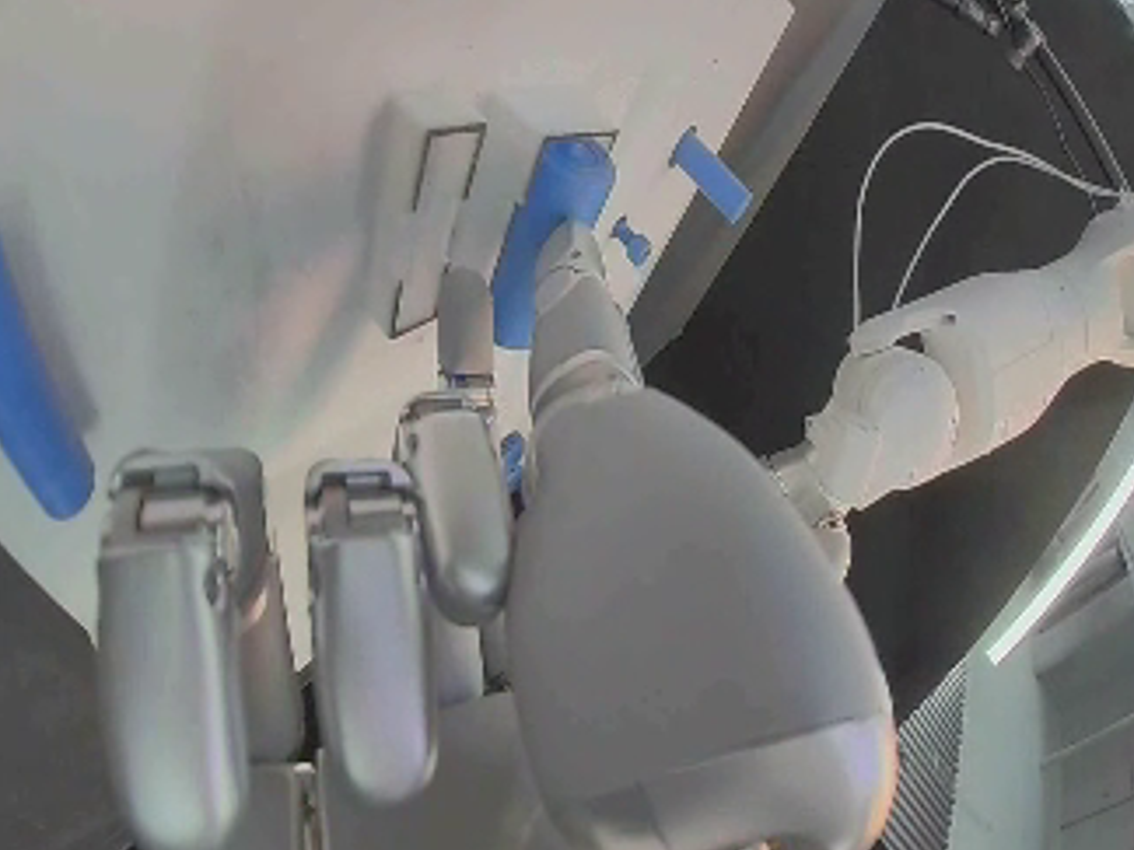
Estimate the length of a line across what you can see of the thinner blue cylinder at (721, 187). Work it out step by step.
Physical size ≈ 4.1 cm
Opposite edges: (680, 143), (744, 212)
Size in the image = √((744 − 680)² + (212 − 143)²) = 94 px
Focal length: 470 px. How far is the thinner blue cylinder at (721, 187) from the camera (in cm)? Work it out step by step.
Depth = focal length × physical size / size in the image = 470 × 4.1 / 94 = 20.5 cm
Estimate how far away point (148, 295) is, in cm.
7.1
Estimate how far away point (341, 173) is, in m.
0.095
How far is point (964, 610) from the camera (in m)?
0.815
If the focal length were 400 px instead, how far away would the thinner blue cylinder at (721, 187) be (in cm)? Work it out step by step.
Depth = focal length × physical size / size in the image = 400 × 4.1 / 94 = 17.4 cm
